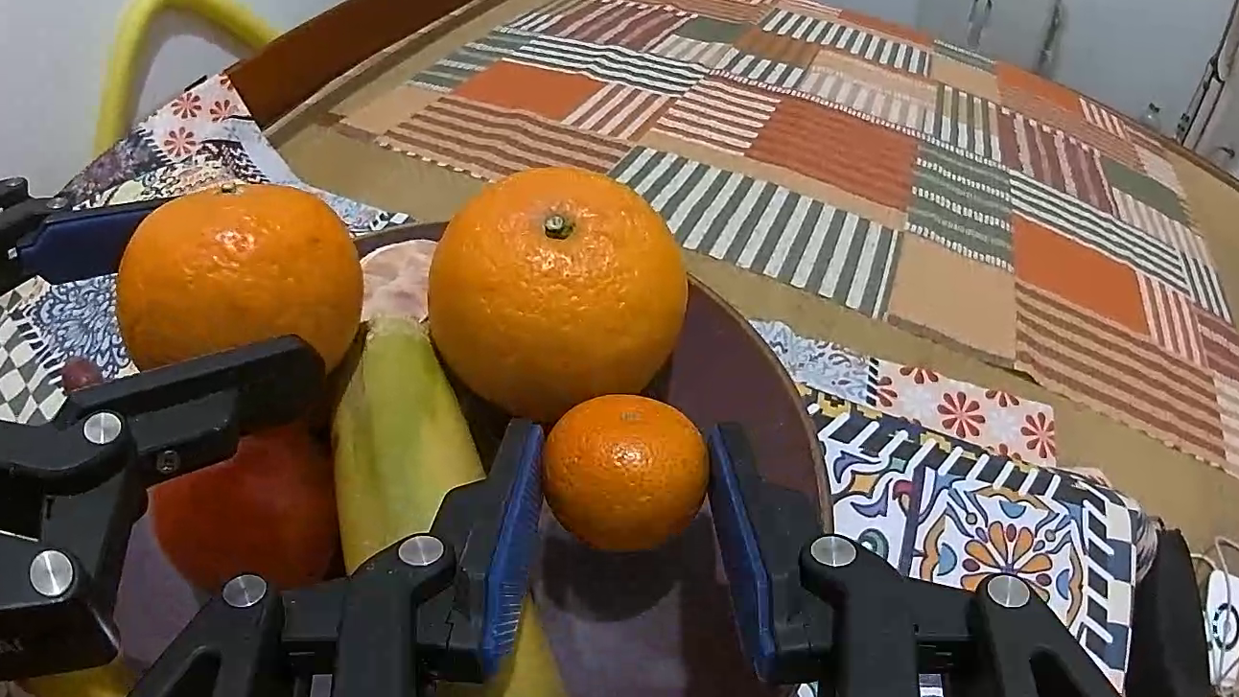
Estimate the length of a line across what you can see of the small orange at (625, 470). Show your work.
True size ≈ 3.1 cm
Edge pixels: (625, 394), (625, 551)
Apparent size = 551 − 394 = 157 px
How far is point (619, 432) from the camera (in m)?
0.110
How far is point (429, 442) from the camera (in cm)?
11.6
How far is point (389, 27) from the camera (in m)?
0.810
